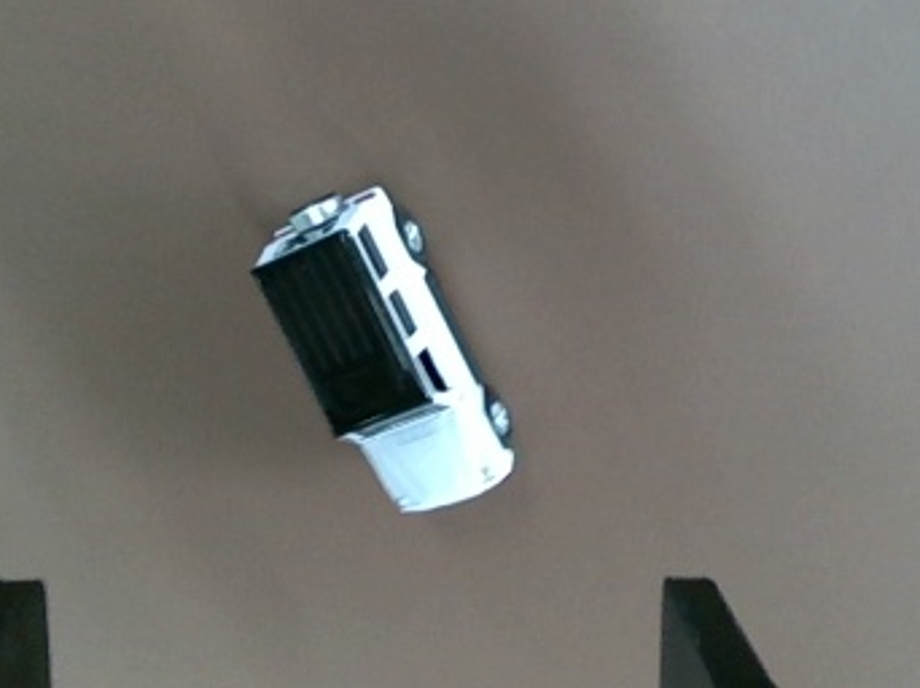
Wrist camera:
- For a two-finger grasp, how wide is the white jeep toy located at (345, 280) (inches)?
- ~2 inches.
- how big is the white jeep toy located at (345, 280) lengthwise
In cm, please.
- ~13 centimetres.
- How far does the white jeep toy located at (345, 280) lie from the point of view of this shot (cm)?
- ~37 centimetres.
